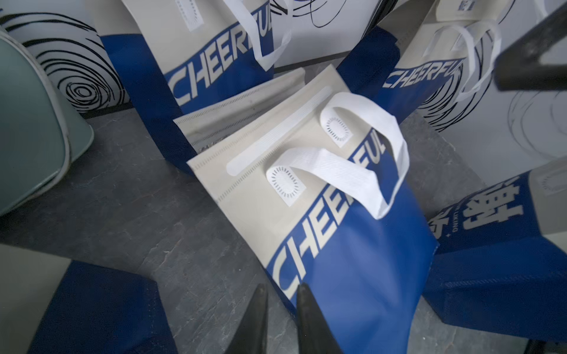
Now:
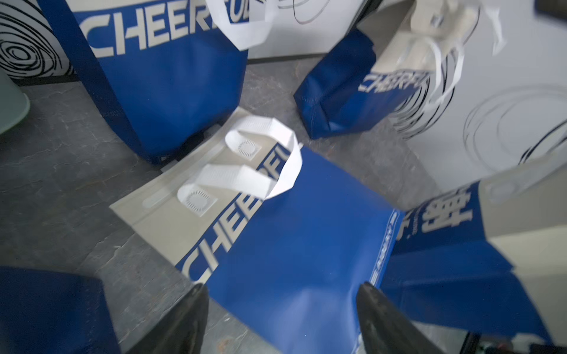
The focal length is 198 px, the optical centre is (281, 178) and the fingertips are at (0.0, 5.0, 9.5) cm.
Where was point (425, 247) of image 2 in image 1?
[469, 246]
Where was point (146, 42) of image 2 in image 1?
[209, 79]
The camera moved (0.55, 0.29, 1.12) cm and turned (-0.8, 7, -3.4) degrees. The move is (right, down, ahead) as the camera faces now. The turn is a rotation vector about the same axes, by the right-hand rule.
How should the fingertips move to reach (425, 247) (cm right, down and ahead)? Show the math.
Match in image 1: (469, 246)
Lens distortion: small
Without the rotation = (469, 246) rotated by (0.8, -7, 3.4) degrees = (423, 246)
Parallax in x = 423 − 425 = -2 px, too small to triangulate
Estimated depth ≈ 27.0 cm
Right of the camera ≈ 19.7 cm
Down from the camera ≈ 8.8 cm
From the fingertips = (right, down, depth) − fingertips = (19.7, 8.8, 27.0) − (0.0, 5.0, 9.5) = (19.7, 3.8, 17.5) cm
Between the fingers? no
